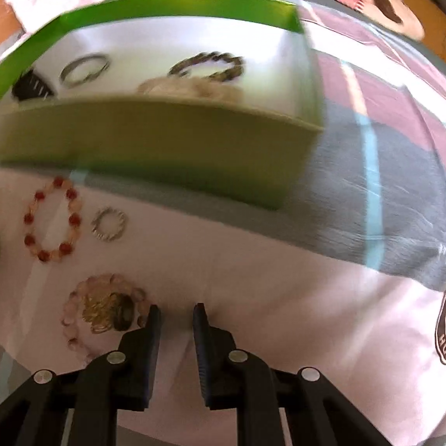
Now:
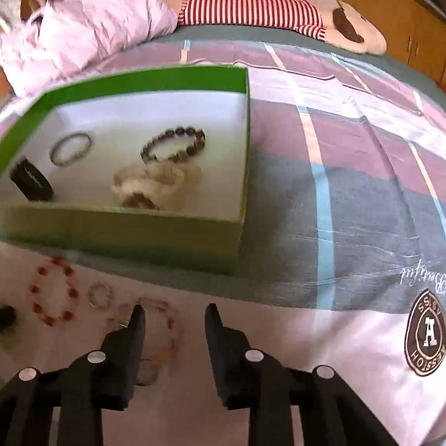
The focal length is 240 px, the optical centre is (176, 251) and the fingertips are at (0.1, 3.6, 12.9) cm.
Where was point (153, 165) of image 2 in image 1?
[186, 79]
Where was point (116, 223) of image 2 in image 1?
[141, 124]
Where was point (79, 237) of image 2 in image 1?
[90, 151]
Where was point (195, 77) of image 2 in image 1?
[237, 5]
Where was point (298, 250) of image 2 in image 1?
[348, 197]
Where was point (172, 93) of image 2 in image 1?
[209, 20]
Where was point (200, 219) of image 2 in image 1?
[264, 117]
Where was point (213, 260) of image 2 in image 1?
[260, 188]
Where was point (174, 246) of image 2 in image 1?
[216, 162]
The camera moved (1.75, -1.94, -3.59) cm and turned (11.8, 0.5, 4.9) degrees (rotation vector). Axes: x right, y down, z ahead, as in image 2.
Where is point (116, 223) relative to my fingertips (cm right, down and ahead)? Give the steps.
Match in image 1: (141, 124)
Lens distortion: too large to triangulate
Depth by eye ≈ 13.9 cm
Right of the camera = (x - centre x) · depth / focal length = (116 - 176) · 13.9 / 240 = -3.5 cm
Down from the camera = (y - centre y) · depth / focal length = (223 - 251) · 13.9 / 240 = -1.6 cm
From the fingertips = (right, down, depth) - fingertips = (-3.5, -1.6, 13.9) - (0.1, 3.6, 12.9) = (-3.6, -5.2, 1.0) cm
Between the fingers? no
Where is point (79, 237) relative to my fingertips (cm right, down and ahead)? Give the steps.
Match in image 1: (90, 151)
Lens distortion: too large to triangulate
Depth by eye ≈ 17.2 cm
Right of the camera ≈ -7.4 cm
Down from the camera ≈ -1.1 cm
From the fingertips = (right, down, depth) - fingertips = (-7.4, -1.1, 17.2) - (0.1, 3.6, 12.9) = (-7.5, -4.7, 4.3) cm
Between the fingers? no
